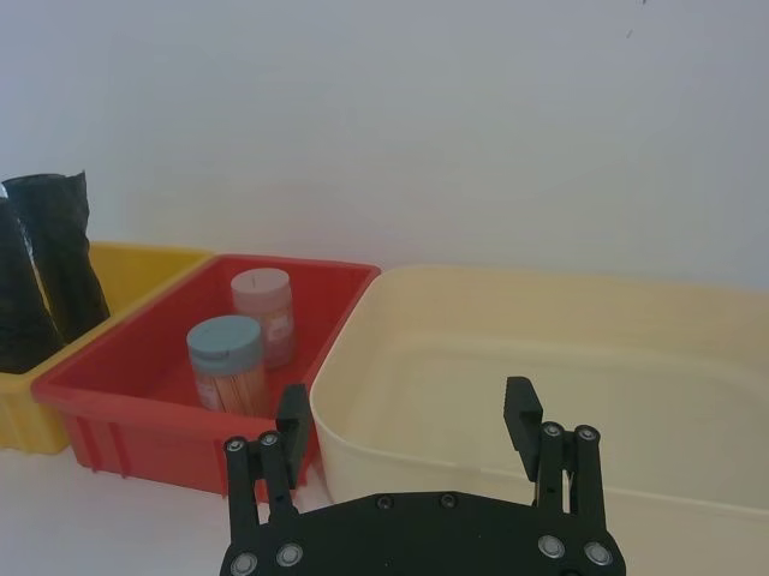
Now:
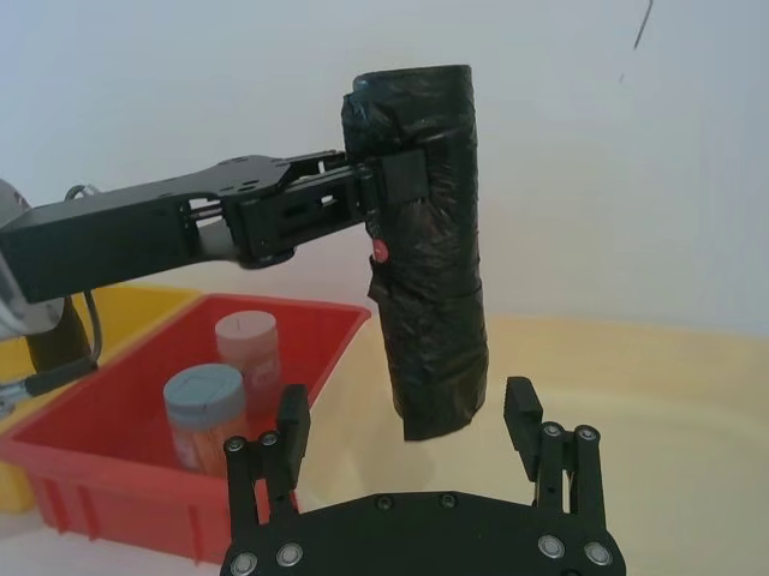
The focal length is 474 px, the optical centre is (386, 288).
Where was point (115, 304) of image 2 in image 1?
[132, 263]
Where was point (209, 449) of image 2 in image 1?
[231, 392]
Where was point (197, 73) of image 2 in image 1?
[206, 31]
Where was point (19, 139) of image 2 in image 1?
[30, 100]
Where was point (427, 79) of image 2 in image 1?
moved
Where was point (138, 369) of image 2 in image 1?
[158, 322]
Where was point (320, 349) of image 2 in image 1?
[331, 306]
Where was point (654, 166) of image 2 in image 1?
[664, 122]
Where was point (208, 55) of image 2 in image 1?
[217, 12]
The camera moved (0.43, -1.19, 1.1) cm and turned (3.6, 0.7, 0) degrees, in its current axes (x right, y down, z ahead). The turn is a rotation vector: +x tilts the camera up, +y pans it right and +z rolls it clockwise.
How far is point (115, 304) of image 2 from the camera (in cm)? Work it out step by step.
Same point in image 1: (132, 263)
Lens distortion: small
Without the rotation = (132, 263) rotated by (-3.6, -0.7, 0) degrees = (125, 293)
Parallax in y = 293 − 304 = -11 px
Pixels from centre = 293 − 288 = 5 px
Depth = (focal length × move down − pixels from centre × move ahead) ÷ parallax = (474 × (-1.19) − 5 × 1.1) ÷ (-11) = (-564.06 − 5.5) ÷ (-11) = -569.56 ÷ (-11) = 51.8 cm
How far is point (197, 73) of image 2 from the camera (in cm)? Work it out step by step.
Same point in image 1: (206, 31)
Lens distortion: small
Without the rotation = (206, 31) rotated by (-3.6, -0.7, 0) degrees = (205, 67)
Parallax in x = 205 − 197 = 8 px, too small to triangulate
Estimated depth ≈ 48.6 cm
